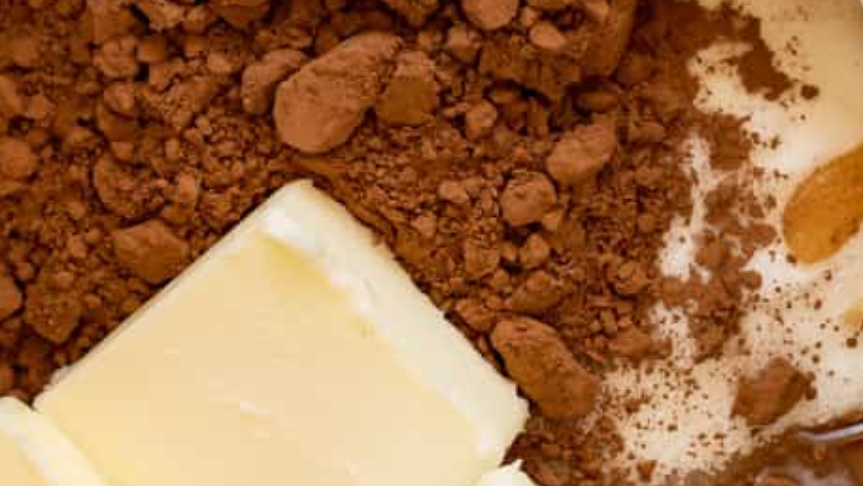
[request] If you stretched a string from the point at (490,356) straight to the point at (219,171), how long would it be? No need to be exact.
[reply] approx. 3 cm
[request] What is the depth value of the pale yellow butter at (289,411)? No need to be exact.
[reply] approx. 37 cm
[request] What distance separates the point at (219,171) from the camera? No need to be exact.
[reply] approx. 37 cm
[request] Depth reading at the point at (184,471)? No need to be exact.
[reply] approx. 37 cm
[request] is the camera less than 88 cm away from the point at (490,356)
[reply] yes
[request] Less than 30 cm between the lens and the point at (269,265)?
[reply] no
